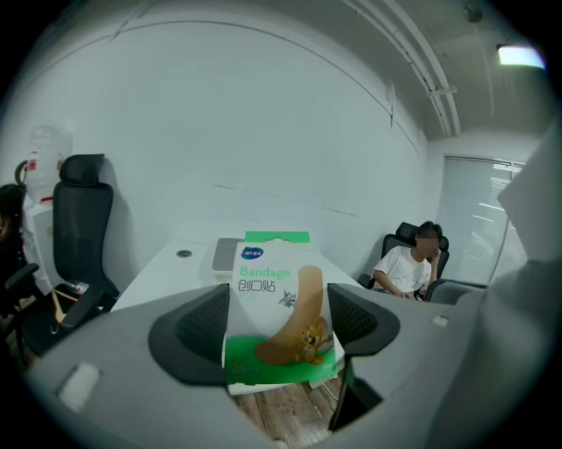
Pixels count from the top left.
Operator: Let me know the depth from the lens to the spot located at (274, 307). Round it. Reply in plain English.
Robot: Close to 8 cm.
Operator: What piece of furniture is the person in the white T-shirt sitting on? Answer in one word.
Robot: Chair
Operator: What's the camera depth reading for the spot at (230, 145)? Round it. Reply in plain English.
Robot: Depth: 54 cm.
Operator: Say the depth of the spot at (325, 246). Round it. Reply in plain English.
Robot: The camera is 89 cm from the spot at (325, 246).
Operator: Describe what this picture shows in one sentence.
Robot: A gripper holds a white and green box with cartoon characters on it in a white-walled office, with a desk, black office chairs and a seated person in the background.
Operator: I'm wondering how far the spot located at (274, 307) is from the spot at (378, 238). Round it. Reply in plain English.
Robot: Around 141 cm.
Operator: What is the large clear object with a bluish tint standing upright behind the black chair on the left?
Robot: A water cooler bottle
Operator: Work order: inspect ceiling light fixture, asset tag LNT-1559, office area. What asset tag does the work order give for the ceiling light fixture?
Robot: The asset tag for the ceiling light fixture is LNT-1559.
